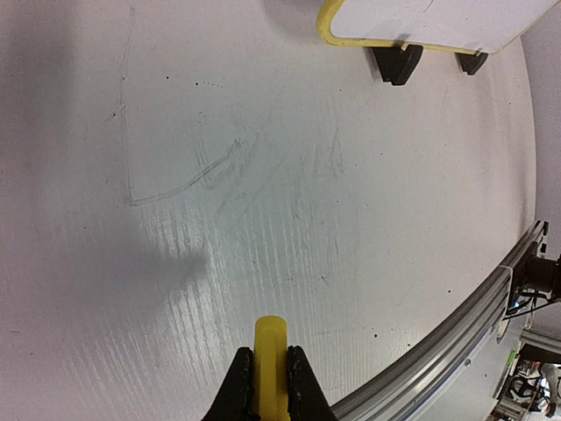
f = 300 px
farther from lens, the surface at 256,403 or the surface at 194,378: the surface at 194,378
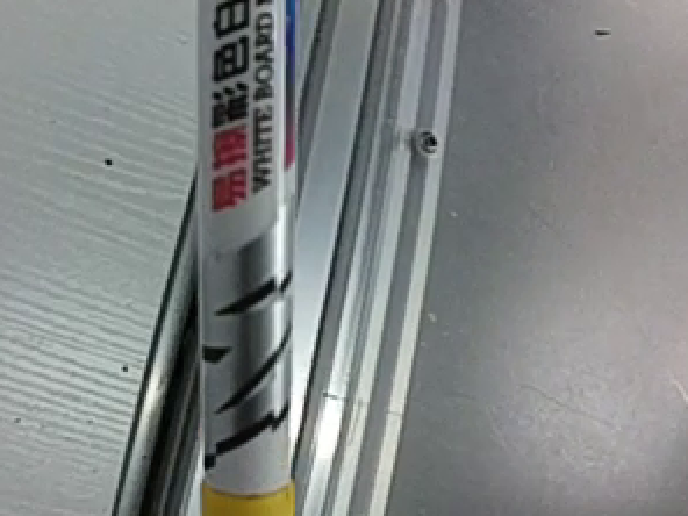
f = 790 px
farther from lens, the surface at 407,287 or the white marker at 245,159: the surface at 407,287
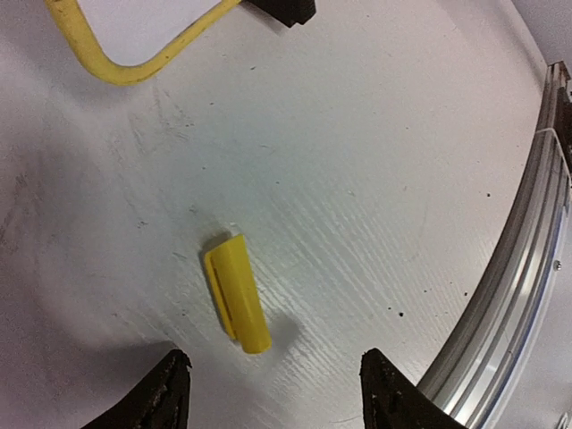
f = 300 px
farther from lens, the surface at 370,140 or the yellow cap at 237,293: the surface at 370,140
